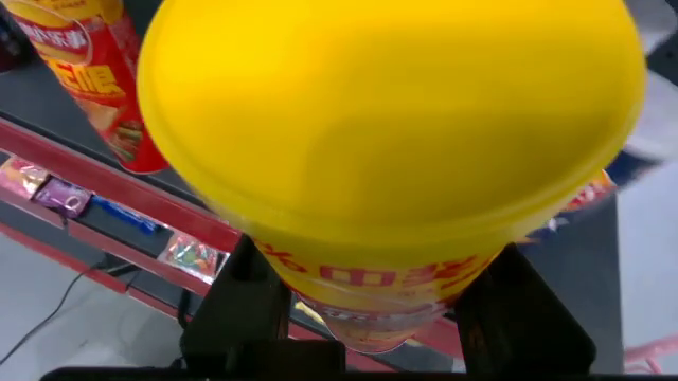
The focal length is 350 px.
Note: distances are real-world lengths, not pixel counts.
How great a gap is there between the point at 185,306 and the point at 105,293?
0.298 meters

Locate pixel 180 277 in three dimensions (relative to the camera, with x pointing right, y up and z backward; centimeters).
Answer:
(-33.4, -18.3, -74.2)

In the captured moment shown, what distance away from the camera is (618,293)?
352mm

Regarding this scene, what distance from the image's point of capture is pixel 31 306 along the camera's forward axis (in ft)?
3.601

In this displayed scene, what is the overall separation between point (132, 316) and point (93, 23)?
115.1cm

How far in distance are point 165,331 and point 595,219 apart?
3.854 feet

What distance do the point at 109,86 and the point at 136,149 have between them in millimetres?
74

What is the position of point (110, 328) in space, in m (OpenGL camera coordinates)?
(-0.717, -0.433, -1.102)

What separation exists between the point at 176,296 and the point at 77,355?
0.327 metres

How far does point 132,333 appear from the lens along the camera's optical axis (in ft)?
3.615

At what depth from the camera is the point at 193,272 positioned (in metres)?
0.721

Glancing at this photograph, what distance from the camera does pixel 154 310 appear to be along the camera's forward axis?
1.127 meters

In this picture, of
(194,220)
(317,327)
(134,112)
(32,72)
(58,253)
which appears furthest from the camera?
(58,253)

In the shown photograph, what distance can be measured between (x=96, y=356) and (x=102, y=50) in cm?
117.6

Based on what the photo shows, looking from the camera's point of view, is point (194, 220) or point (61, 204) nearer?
point (194, 220)

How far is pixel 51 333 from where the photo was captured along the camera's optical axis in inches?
42.28

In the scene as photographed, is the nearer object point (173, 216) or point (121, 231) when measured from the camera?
point (173, 216)

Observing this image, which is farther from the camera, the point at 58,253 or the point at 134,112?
the point at 58,253

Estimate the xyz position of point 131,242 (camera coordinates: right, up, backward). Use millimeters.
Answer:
(-440, -109, -745)

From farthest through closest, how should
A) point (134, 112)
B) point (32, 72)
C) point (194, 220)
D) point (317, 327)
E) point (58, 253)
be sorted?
point (58, 253) > point (317, 327) > point (32, 72) > point (194, 220) > point (134, 112)

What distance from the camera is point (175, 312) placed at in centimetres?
109.4

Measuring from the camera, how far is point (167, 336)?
3.619ft

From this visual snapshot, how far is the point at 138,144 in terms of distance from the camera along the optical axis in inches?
12.23
